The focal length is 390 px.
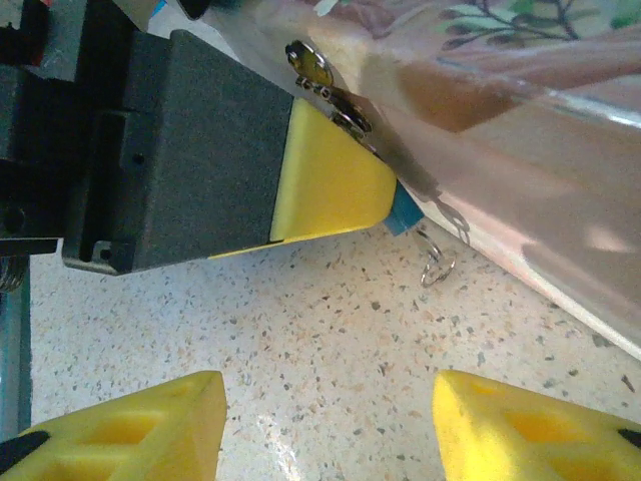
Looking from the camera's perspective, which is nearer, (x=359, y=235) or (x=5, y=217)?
(x=5, y=217)

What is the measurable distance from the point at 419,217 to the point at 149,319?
0.16m

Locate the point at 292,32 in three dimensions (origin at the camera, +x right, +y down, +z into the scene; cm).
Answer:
(-0.8, -5.8, 10.7)

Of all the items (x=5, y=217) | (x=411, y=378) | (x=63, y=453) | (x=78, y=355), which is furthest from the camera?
(x=78, y=355)

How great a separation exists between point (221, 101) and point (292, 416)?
112 millimetres

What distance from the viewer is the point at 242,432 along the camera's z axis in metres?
0.15

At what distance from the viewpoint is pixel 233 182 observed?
9.3cm

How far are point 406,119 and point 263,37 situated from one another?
0.06 m

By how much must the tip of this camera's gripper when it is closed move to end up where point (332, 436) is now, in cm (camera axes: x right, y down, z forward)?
(0.2, 3.1, 4.1)

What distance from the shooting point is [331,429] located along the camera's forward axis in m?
0.14

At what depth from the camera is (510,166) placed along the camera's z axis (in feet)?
0.24

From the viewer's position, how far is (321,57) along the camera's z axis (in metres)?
0.10

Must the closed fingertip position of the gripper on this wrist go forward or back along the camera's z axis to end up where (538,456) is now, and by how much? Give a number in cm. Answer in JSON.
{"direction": "back", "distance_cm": 3.6}

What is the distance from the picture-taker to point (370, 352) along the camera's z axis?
143 millimetres

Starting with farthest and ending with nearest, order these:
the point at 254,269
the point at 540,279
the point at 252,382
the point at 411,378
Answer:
the point at 254,269
the point at 252,382
the point at 411,378
the point at 540,279

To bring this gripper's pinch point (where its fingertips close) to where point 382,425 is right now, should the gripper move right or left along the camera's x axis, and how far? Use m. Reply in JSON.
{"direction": "right", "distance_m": 0.018}

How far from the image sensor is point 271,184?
0.310 feet

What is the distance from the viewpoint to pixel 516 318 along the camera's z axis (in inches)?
4.88

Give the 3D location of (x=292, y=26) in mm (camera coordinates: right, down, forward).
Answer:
(-8, -59, 105)

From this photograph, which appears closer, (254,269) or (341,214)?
(341,214)

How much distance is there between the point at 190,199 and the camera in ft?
0.30

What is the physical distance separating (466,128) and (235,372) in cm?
13.7

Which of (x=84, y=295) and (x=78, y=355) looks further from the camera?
(x=84, y=295)

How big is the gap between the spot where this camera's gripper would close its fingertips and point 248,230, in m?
0.04

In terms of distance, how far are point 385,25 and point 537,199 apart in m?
0.05

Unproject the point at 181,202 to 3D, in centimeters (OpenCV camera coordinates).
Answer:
(-3.2, -1.0, 9.1)

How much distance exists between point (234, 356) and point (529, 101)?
0.15 m
